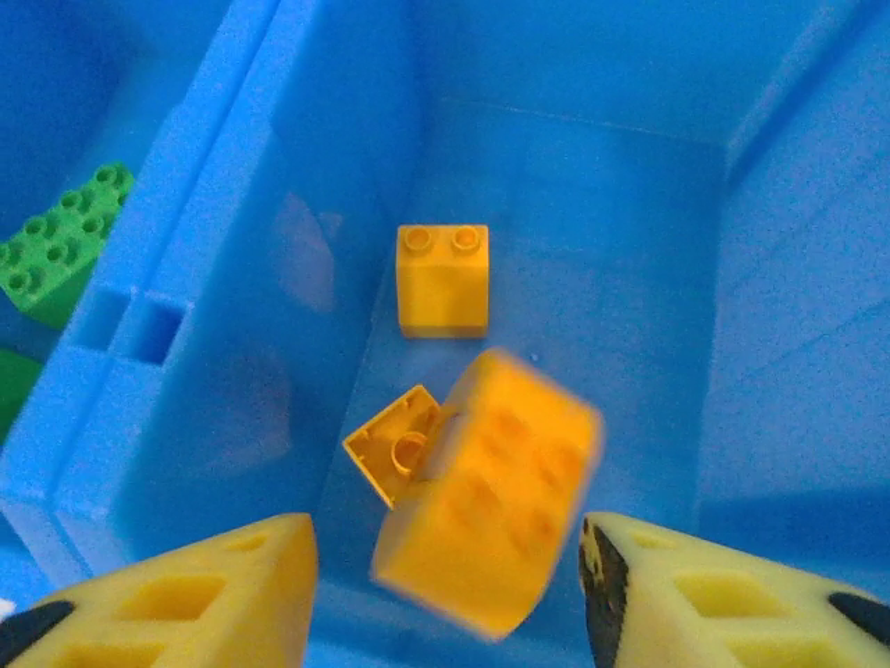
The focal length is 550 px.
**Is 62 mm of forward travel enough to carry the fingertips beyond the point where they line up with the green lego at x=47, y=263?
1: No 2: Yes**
1

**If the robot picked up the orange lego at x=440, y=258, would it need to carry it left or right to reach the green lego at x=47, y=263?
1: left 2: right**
1

